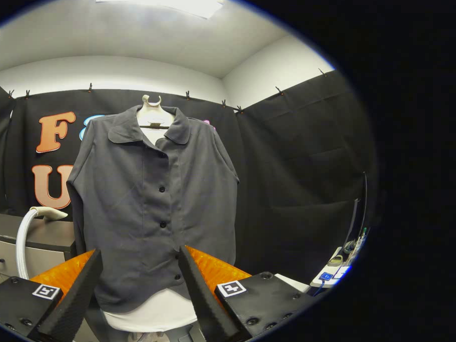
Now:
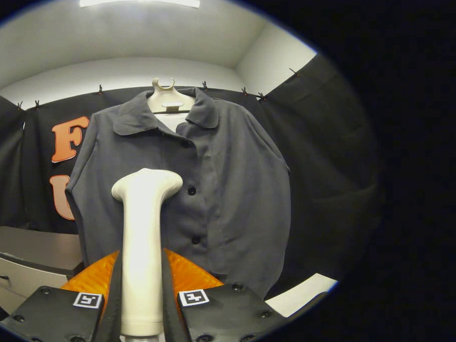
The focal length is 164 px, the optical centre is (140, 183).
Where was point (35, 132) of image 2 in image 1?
[21, 122]
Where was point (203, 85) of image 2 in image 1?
[186, 94]
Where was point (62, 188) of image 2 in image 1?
[46, 178]
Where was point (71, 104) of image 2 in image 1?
[61, 98]
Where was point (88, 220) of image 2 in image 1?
[86, 207]
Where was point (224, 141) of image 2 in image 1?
[191, 154]
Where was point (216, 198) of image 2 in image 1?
[179, 196]
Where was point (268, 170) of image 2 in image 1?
[221, 179]
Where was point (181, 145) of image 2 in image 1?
[157, 155]
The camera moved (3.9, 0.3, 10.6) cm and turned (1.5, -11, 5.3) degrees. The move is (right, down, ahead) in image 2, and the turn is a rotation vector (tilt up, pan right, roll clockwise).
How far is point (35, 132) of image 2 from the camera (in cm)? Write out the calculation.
Same point in image 1: (21, 122)
Lens distortion: too large to triangulate
Depth by eye ≈ 100.4 cm
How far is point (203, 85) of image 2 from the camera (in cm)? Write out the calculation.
Same point in image 1: (186, 94)
Lens distortion: too large to triangulate
Depth by eye ≈ 102.9 cm
